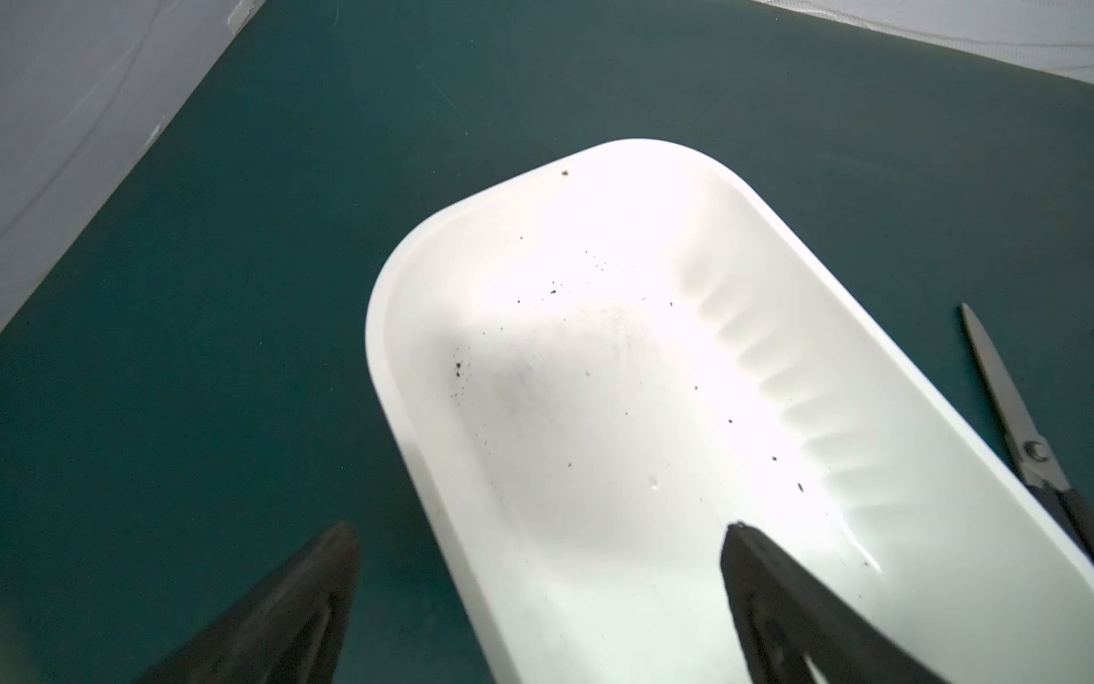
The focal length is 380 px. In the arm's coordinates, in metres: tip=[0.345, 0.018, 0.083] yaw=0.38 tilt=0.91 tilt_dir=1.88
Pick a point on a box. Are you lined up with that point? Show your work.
Box: at (592, 367)
Going straight down, the gripper lands at: (527, 541)
Gap right in the image ~ 0.031 m
Gap up in the image ~ 0.072 m
Image right, in the arm's axes = (cos(yaw), sin(yaw)) = (cos(0.38), sin(0.38)) = (0.929, 0.371)
Image up, in the arm's axes = (-sin(yaw), cos(yaw)) = (-0.371, 0.929)
Move = gap right * image right + gap up * image up = 0.031 * (0.929, 0.371) + 0.072 * (-0.371, 0.929) = (0.002, 0.078) m
Target = tip + move = (0.345, 0.018) + (0.002, 0.078) = (0.347, 0.096) m
Length of the move = sqrt(0.002**2 + 0.078**2) = 0.078 m
Lined up (within 0.02 m)? 0.078 >= 0.02, so no
